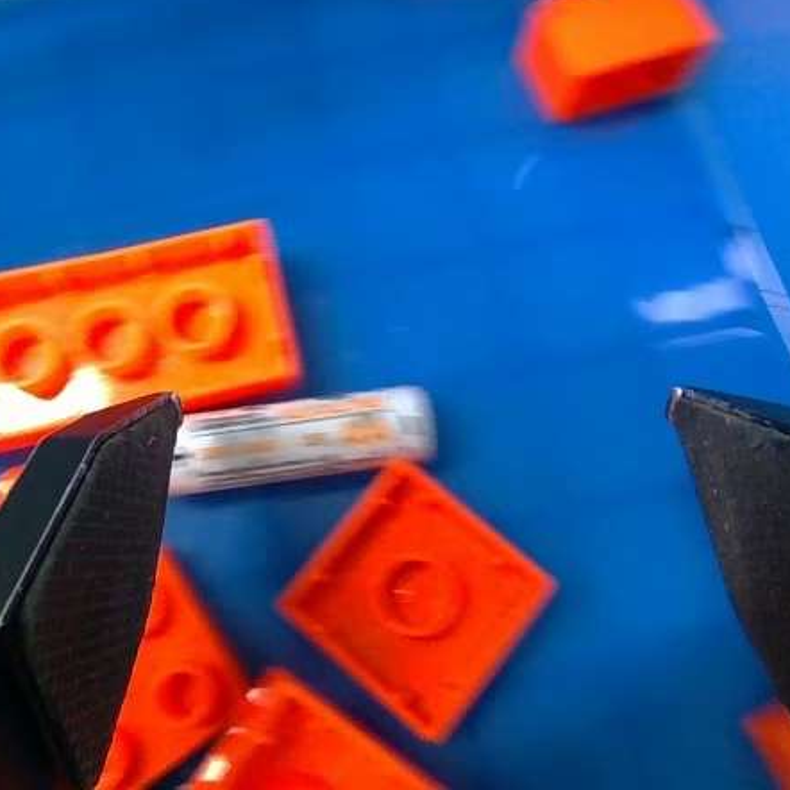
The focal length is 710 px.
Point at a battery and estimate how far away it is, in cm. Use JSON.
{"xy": [254, 445], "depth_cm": 12.3}
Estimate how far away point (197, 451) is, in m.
0.12
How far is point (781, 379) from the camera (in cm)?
14.1
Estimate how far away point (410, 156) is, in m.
0.15
